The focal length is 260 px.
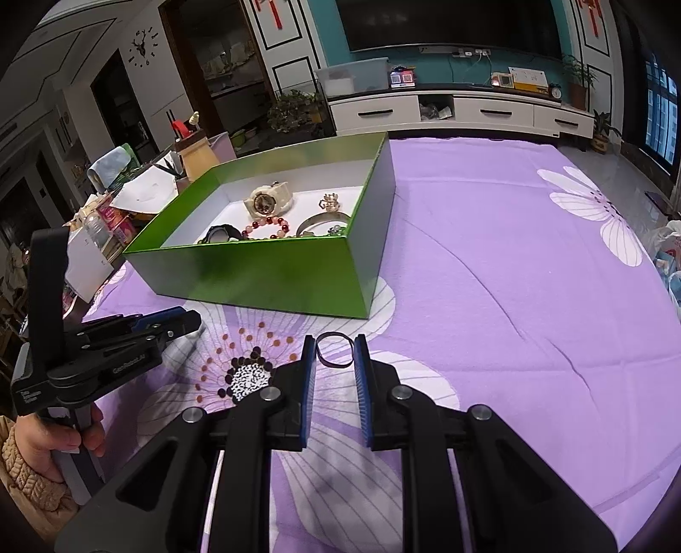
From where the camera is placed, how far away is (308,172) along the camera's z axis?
0.328 m

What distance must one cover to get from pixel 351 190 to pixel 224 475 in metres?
0.325

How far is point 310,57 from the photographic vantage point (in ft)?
4.849

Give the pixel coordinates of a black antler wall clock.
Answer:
(143, 47)

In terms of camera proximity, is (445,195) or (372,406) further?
(445,195)

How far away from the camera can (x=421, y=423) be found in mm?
60

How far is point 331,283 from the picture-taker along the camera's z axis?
16.5cm

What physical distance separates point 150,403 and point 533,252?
1.204 feet

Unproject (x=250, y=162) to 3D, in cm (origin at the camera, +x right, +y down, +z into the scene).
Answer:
(-12.3, -16.3, 33.6)

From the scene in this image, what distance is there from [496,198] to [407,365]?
22.5 centimetres

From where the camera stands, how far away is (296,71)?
1.579 metres

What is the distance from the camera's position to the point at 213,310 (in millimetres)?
232

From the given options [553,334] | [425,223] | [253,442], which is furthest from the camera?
[425,223]

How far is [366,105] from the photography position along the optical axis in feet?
4.794

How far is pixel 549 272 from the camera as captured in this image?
0.546ft

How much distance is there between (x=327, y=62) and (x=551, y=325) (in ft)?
7.124

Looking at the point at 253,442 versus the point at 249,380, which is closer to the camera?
the point at 253,442

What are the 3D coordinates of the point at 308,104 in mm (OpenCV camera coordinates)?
(-208, -1292, 1652)
